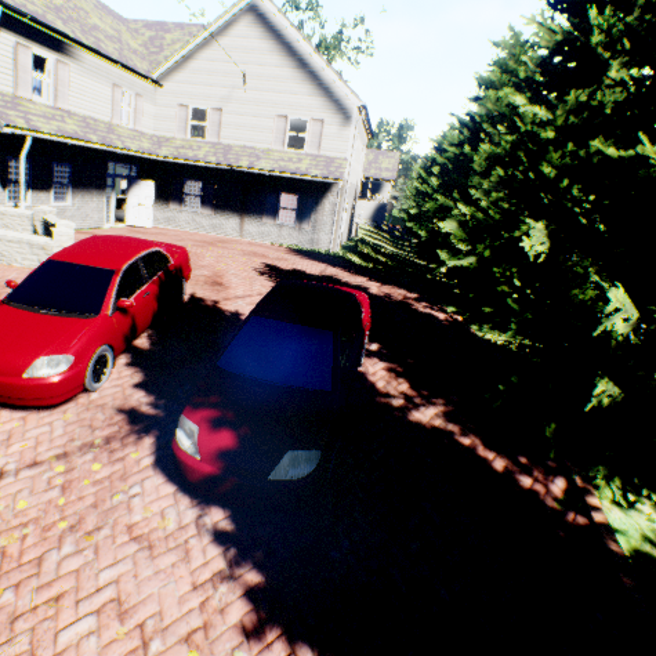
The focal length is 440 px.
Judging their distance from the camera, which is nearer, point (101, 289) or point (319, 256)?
point (101, 289)

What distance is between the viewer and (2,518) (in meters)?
4.68

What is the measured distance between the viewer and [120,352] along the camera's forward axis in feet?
24.0

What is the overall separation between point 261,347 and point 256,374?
17.1 inches

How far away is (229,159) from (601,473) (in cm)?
1869

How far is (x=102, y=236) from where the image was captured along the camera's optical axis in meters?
8.24

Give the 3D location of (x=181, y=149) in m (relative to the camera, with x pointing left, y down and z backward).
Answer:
(7.13, -8.67, -20.25)

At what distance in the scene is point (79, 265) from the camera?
7.11 metres

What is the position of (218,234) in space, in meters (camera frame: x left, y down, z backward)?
(5.64, -4.86, -21.92)

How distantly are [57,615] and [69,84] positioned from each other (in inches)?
676

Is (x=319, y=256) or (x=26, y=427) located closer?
(x=26, y=427)

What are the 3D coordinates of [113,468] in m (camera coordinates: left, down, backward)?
(2.67, 1.72, -5.49)

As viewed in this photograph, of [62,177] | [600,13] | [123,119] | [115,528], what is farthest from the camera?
[123,119]

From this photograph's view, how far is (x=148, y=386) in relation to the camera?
275 inches

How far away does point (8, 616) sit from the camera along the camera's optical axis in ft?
12.8

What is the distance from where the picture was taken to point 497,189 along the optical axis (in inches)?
654

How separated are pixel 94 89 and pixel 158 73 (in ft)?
15.0

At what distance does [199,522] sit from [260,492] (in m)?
0.82

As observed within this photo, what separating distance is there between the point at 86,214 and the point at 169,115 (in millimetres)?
7011

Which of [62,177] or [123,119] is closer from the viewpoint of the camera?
[62,177]

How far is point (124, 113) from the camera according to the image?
19.0 meters

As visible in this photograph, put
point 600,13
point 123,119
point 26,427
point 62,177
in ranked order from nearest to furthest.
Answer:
point 26,427 < point 600,13 < point 62,177 < point 123,119

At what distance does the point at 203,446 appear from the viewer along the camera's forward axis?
16.4ft
